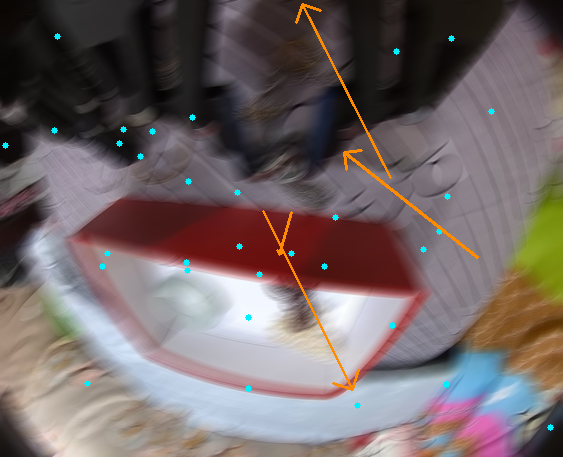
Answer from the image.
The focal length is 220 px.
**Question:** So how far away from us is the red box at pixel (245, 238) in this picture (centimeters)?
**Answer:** 11.1 centimeters

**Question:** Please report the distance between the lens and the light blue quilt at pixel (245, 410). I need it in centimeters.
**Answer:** 39.4 centimeters

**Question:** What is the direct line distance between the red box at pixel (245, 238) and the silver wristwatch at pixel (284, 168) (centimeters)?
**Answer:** 4.4 centimeters

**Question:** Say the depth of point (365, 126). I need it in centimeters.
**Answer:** 7.2 centimeters

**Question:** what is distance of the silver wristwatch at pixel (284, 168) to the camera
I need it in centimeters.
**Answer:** 11.8 centimeters

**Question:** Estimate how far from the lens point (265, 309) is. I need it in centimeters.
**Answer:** 20.3 centimeters

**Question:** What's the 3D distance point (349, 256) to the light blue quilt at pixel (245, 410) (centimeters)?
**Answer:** 54.5 centimeters

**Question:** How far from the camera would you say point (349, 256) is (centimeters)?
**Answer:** 10.2 centimeters

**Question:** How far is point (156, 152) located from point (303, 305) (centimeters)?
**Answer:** 17.0 centimeters

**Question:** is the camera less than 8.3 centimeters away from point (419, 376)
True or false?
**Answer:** False

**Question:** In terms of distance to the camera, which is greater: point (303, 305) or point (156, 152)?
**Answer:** Point (303, 305)

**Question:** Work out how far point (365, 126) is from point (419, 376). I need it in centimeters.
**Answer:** 33.1 centimeters

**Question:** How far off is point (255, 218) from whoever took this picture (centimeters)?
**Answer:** 13.2 centimeters

